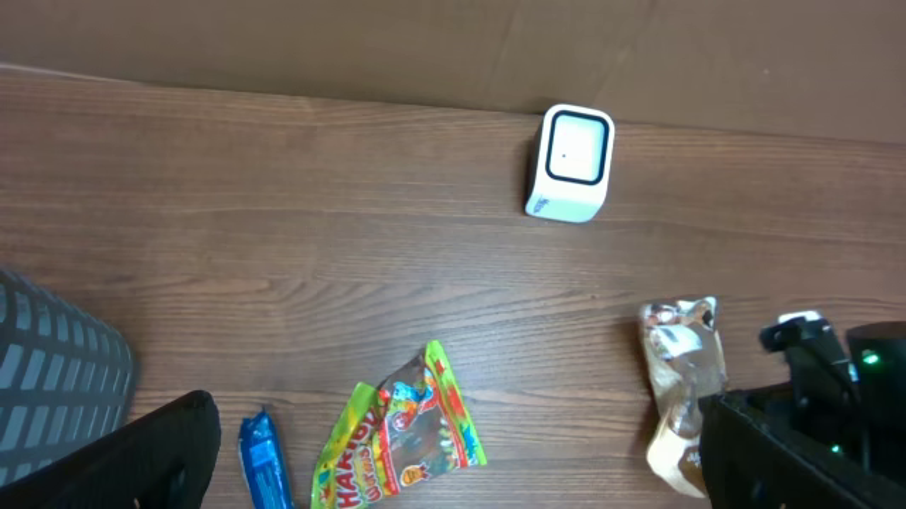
Please state where the white barcode scanner is relative to the camera as three numbers (x, y, z) in centimetres, using axes x right, y down, z forward.
14.4, -14.7, 55.1

x, y, z in centimetres of the snack pouch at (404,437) relative to the camera (x right, y down, z forward)?
-5.1, 17.6, 44.5

